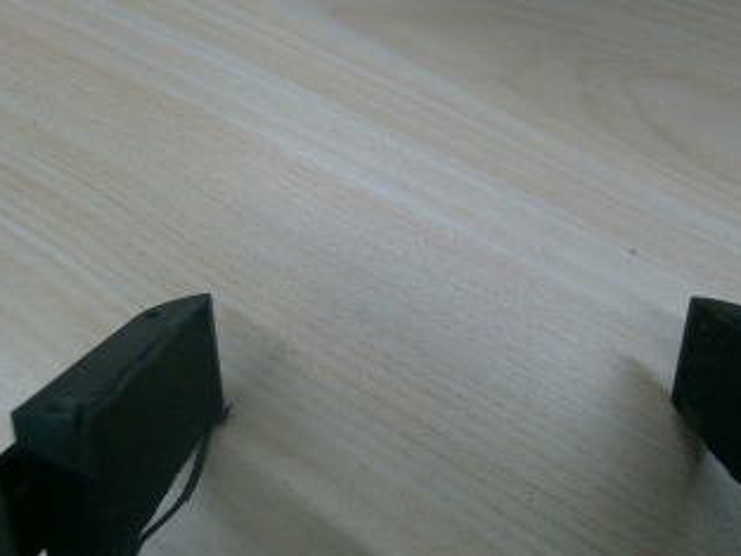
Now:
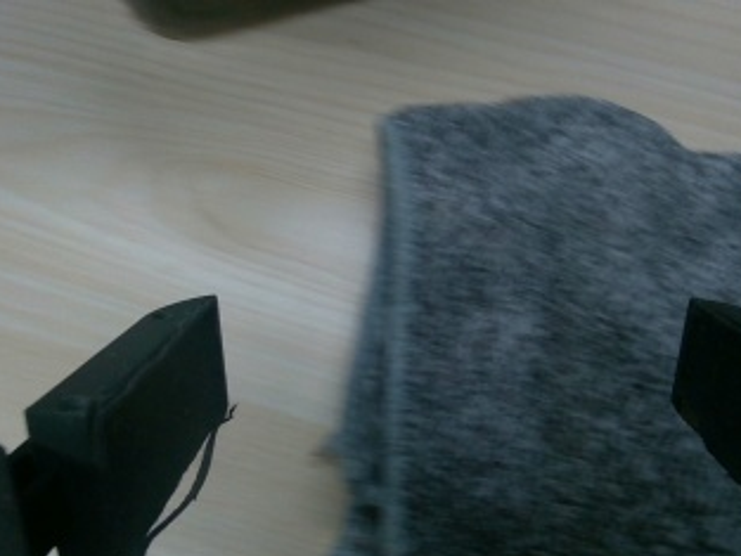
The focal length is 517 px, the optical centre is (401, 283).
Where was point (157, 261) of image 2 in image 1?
[598, 169]
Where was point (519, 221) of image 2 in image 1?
out of view
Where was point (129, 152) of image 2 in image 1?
[546, 41]
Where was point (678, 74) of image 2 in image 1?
out of view
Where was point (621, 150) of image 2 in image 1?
out of view
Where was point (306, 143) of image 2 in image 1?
out of view
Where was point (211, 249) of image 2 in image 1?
[668, 169]
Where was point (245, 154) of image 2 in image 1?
[694, 66]
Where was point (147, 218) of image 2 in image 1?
[580, 118]
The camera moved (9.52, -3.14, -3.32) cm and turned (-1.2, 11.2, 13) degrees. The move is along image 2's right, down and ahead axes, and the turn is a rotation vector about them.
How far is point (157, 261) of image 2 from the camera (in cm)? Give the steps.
Match in image 1: (598, 169)
Lens distortion: small
Without the rotation = (598, 169) rotated by (1.2, -11.2, -13) degrees = (461, 135)
Parallax in x = 461 - 157 = 304 px
Pixels from centre = 461 - 401 = 60 px
Depth = (focal length * move right - pixels from centre * move ahead) / parallax = (517 * 9.52 - 60 * (-3.32)) / 304 = (4921.84 - (-199.2)) / 304 = 5121.04 / 304 = 16.8 cm
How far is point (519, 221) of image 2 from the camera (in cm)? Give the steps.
Match in image 1: out of view, so can't triangulate
Estimated depth ~ 15.0 cm
